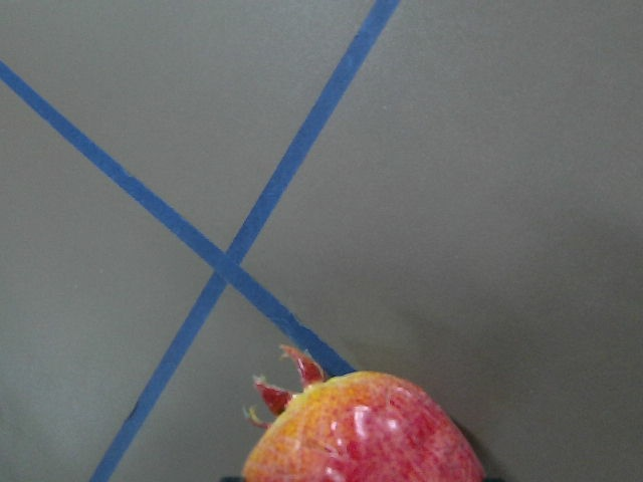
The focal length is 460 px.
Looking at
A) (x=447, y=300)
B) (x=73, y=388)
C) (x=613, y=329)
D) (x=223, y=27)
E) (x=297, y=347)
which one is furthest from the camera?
(x=73, y=388)

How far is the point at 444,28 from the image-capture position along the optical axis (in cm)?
18.5

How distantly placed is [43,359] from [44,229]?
0.079 metres

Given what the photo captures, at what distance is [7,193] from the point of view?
0.990 ft

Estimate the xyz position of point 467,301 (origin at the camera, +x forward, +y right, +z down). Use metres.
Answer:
(0.175, 0.055, 0.024)

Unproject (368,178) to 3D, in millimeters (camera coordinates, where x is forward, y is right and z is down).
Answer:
(195, 20, -26)

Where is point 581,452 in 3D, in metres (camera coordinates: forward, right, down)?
(0.157, 0.088, 0.073)

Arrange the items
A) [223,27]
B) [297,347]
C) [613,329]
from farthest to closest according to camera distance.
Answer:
[223,27], [297,347], [613,329]

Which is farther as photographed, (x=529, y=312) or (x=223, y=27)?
(x=223, y=27)

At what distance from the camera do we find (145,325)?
0.800 ft

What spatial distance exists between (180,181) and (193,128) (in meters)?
0.028

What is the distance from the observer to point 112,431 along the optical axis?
0.821ft

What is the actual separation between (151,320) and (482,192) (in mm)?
175

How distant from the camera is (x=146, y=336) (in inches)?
9.56

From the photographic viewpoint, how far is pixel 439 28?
0.186 meters

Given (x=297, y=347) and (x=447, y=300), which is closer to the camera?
(x=447, y=300)

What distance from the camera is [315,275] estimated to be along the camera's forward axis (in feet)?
0.667

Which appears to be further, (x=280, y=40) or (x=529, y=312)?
(x=280, y=40)

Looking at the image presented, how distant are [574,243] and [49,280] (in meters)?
0.279

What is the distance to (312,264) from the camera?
0.670 ft

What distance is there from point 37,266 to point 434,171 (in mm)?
246

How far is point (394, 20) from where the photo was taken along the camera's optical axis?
19.4 cm

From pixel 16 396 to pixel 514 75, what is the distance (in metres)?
0.327
